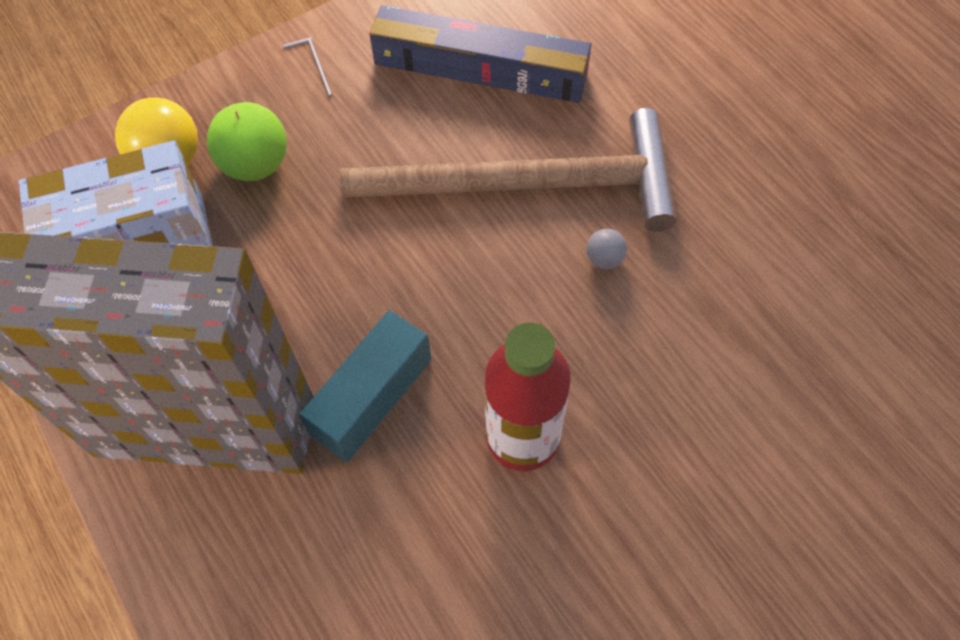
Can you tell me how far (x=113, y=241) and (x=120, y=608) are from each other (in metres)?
1.202

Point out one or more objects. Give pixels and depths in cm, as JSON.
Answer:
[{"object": "box", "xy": [151, 351], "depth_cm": 50.0}]

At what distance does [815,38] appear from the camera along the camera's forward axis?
86.9 centimetres

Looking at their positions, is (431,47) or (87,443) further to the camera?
(431,47)

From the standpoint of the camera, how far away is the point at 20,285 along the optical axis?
50.0cm

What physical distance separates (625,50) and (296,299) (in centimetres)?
39.0

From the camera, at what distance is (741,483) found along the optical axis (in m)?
0.674

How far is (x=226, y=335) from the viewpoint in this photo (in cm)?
48.9

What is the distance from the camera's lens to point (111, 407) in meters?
0.588

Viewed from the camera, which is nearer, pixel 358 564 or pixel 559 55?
pixel 358 564

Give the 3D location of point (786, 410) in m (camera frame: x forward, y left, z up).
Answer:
(0.699, -0.233, -0.069)

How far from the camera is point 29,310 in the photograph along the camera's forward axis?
493mm

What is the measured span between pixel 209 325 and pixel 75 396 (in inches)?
5.82

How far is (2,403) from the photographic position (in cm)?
169.3

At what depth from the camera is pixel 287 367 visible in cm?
61.8

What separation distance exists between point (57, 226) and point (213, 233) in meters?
0.127

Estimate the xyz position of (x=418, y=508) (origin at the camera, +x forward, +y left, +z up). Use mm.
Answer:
(669, 45, -137)

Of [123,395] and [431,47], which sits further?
[431,47]
